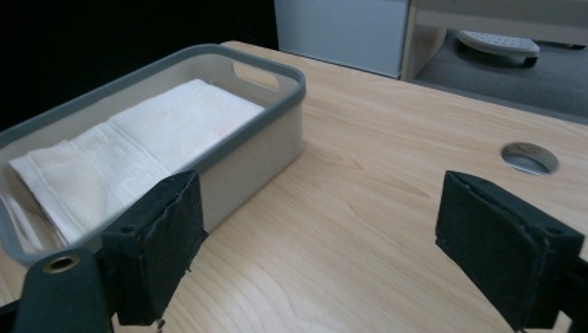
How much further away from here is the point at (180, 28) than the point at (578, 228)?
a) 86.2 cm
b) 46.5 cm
a
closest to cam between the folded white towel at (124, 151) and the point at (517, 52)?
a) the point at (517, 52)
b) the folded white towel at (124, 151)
b
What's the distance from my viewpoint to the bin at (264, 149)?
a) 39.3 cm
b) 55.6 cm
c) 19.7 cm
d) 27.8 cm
d
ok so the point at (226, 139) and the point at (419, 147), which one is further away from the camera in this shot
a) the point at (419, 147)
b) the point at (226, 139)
a
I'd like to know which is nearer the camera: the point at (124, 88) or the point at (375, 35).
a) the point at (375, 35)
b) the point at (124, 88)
b
